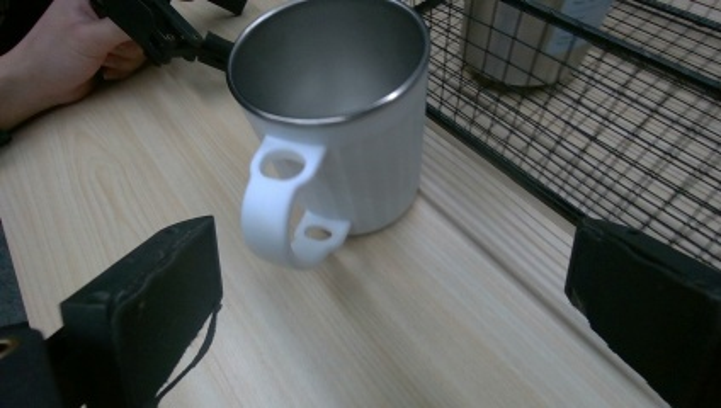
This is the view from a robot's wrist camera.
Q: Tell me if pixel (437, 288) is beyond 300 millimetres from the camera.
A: No.
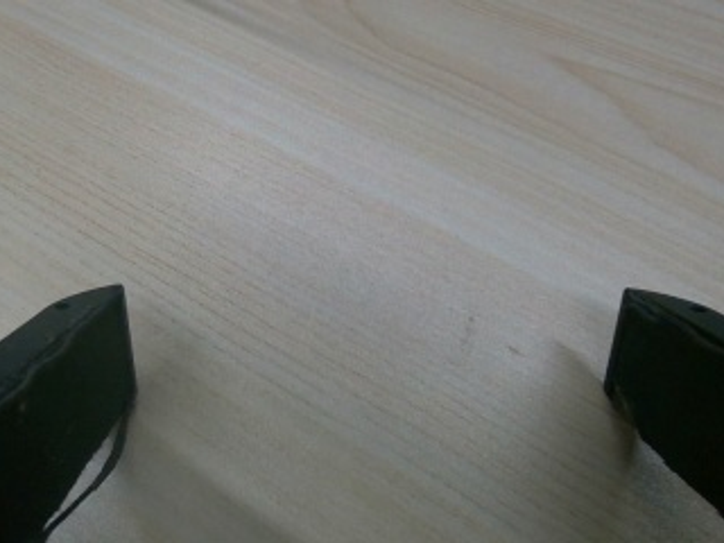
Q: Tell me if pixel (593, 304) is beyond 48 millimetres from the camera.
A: Yes.
